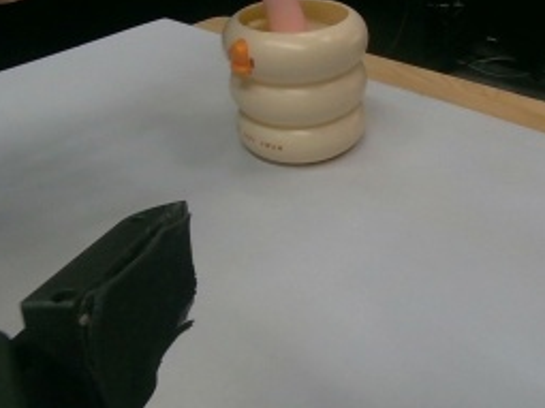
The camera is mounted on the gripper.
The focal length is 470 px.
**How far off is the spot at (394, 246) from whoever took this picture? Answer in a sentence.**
The camera is 27.5 cm from the spot at (394, 246).

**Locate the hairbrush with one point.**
I can't tell, because I don't see any hairbrush.

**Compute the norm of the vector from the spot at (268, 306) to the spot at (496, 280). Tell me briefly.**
Just about 12.8 cm.

